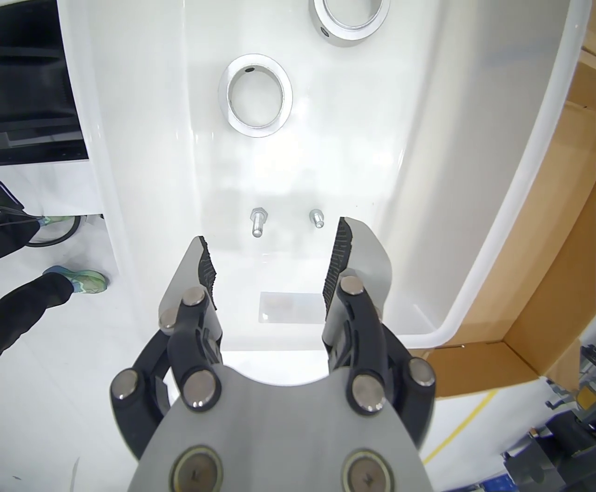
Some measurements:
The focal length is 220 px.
The small hex-head bolt at (x=257, y=220) to pixel (x=159, y=167), how far in m? Digits only.

0.087

which one closer to camera, the small hex-head bolt at (x=257, y=220) or the white tray at (x=526, y=187)?

white tray

What distance separates pixel (x=200, y=362) from the white tray at (x=526, y=187) in m? Digits only.

0.157

What is the depth separation between pixel (x=355, y=264) and pixel (x=224, y=72), the farther of the two in m? Digits only.

0.048

Measure the straight-line distance from pixel (x=94, y=433) to pixel (x=355, y=264). Answer in m. Digits only.

2.628

